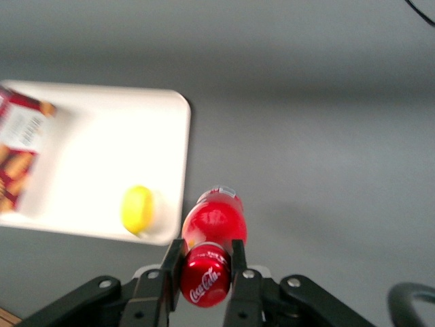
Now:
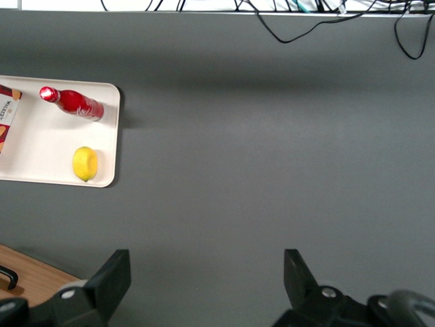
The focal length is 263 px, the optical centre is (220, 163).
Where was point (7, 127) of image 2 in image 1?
[35, 154]
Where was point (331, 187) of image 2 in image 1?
out of view
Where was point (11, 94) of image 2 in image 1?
[40, 108]
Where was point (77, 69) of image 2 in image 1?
[130, 73]
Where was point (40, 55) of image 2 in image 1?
[81, 56]
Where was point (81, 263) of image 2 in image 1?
out of view
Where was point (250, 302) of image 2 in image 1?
out of view
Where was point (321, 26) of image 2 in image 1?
out of view
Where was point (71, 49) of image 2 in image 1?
[123, 45]
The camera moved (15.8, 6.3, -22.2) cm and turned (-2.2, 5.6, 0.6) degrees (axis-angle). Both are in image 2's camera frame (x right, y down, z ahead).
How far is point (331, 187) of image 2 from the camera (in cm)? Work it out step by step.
Match in image 1: out of view, so can't triangulate
Depth ≈ 68.2 cm
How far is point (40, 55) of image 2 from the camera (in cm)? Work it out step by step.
Match in image 1: (81, 56)
Lens distortion: small
Without the rotation = (81, 56) rotated by (2.2, -5.6, -0.6) degrees = (42, 39)
Shift in y = 39 - 55 = -16 px
Pixels from centre = 39 - 163 = -124 px
Depth = (focal length × move down - pixels from centre × move ahead) / shift = (263 × 6.3 - (-124) × (-22.2)) / (-16) = (1656.9 - 2752.8) / (-16) = -1095.9 / (-16) = 68.5 cm
